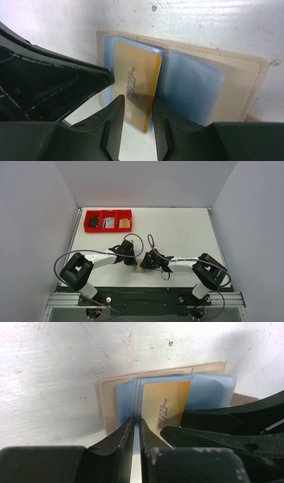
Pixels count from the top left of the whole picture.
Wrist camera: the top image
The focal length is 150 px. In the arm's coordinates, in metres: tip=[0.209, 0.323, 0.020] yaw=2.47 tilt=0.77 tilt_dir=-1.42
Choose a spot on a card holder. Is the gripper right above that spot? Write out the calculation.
Card holder: at (247, 84)
Spot straight below the gripper: (138, 97)
Gap right in the picture ~ 0.086 m
Gap up in the picture ~ 0.032 m
Picture right, in the arm's axes = (cos(yaw), sin(yaw)) = (cos(2.47), sin(2.47)) = (-0.783, 0.622)
Picture up, in the arm's axes = (-sin(yaw), cos(yaw)) = (-0.622, -0.783)
Move = gap right * picture right + gap up * picture up = 0.086 * (-0.783, 0.622) + 0.032 * (-0.622, -0.783) = (-0.087, 0.028) m
Target = tip + move = (0.209, 0.323) + (-0.087, 0.028) = (0.122, 0.351) m
Distance to move = sqrt((-0.087)**2 + 0.028**2) = 0.091 m
Lined up (within 0.02 m)? 0.091 >= 0.02, so no
